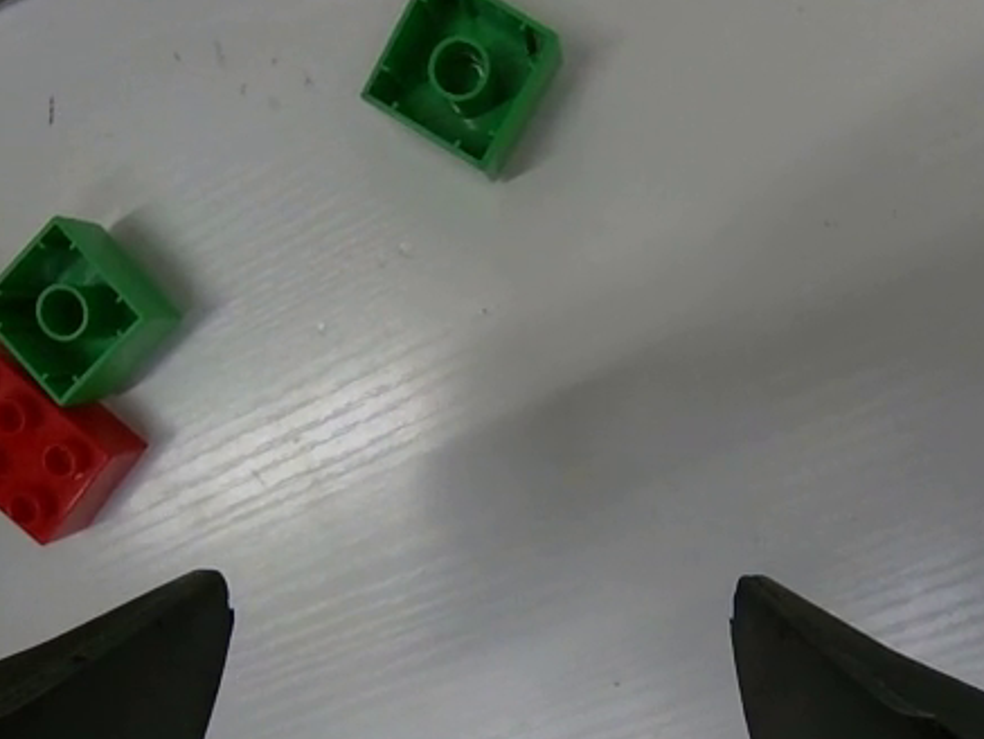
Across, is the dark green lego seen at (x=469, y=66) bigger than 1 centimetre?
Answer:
yep
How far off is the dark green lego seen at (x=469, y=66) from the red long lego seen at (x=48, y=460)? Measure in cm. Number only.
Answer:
14
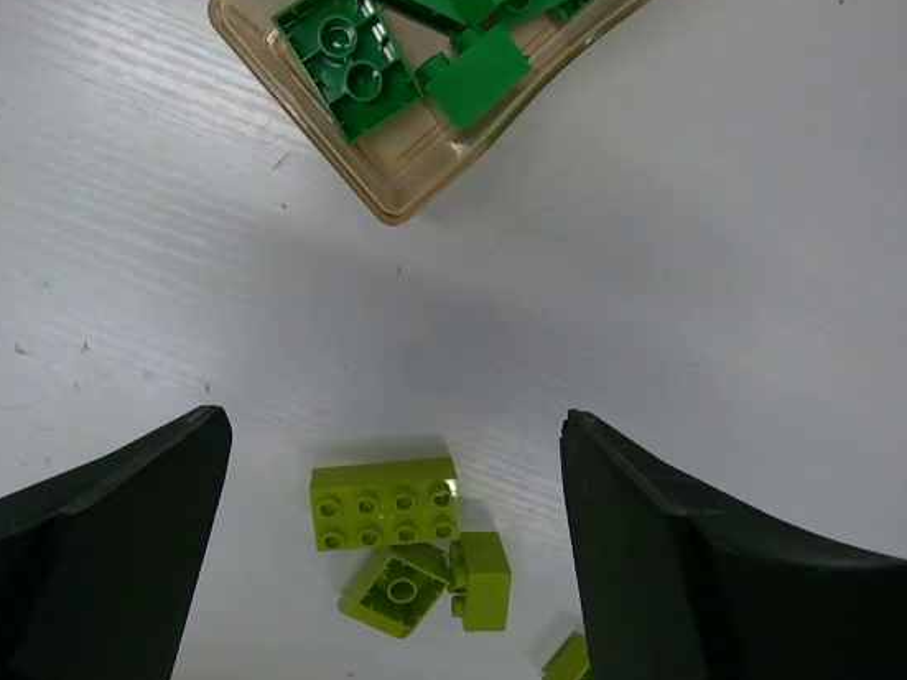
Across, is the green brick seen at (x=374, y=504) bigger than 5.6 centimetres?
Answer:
nope
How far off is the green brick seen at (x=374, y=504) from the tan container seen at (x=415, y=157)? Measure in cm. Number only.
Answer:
14
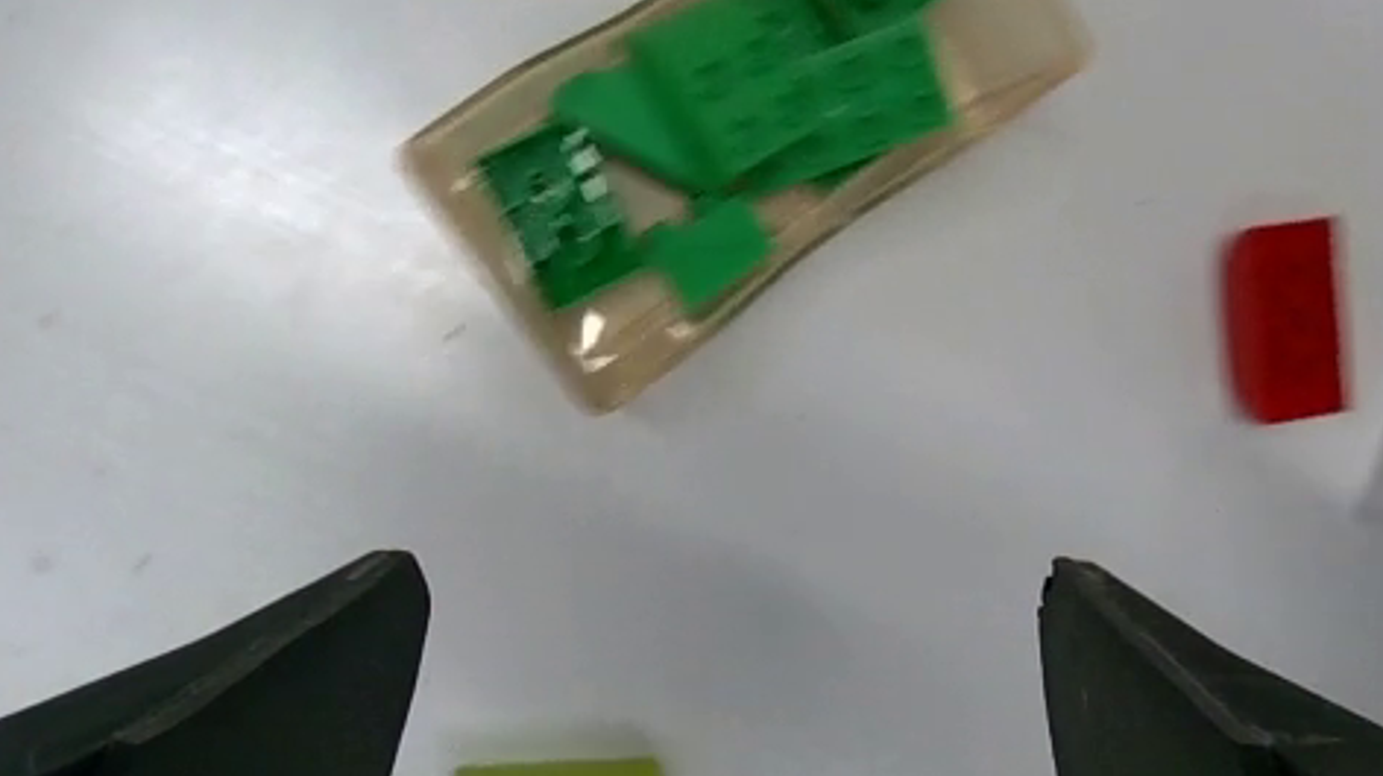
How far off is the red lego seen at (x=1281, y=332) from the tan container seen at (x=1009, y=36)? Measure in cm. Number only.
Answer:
13
